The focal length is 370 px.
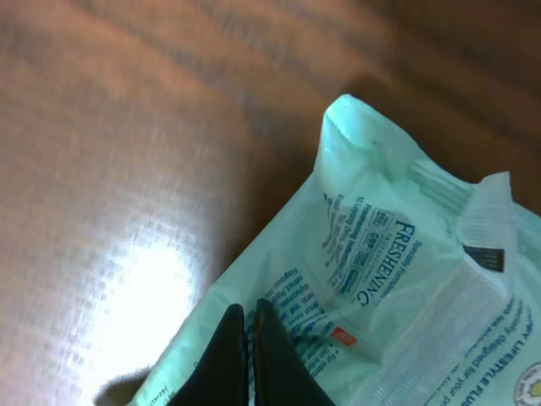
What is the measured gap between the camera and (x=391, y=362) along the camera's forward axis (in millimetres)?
101

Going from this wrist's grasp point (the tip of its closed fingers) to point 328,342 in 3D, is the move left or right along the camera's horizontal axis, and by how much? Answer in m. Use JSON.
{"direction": "right", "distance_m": 0.023}

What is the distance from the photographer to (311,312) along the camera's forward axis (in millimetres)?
103

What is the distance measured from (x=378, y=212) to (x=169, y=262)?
6.0 cm

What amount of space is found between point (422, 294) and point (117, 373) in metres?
0.093

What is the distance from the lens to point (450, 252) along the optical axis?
9.9cm

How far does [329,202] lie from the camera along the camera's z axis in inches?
3.93

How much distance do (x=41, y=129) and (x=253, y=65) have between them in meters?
0.064

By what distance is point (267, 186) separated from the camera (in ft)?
0.339

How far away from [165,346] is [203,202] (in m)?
0.046

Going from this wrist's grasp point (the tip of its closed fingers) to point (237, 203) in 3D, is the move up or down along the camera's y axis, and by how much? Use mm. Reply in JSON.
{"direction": "up", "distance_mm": 34}

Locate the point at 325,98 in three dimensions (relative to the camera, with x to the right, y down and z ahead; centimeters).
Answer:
(1.5, -2.8, 10.0)

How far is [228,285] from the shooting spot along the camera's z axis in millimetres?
104

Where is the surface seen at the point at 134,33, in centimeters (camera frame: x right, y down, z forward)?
(-3.8, -4.7, 9.8)

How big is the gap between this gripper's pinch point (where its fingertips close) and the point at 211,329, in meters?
0.013

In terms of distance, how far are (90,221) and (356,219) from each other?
76mm

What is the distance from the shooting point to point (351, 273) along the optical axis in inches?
3.99

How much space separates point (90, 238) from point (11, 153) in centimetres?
3.4

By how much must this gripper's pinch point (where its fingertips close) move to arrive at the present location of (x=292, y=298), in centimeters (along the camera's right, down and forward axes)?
(1.3, -0.8, 0.8)

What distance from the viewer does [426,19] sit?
98 millimetres

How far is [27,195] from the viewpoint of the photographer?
0.104m

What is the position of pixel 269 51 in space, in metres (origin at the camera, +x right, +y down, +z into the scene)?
(0.000, -0.041, 0.099)
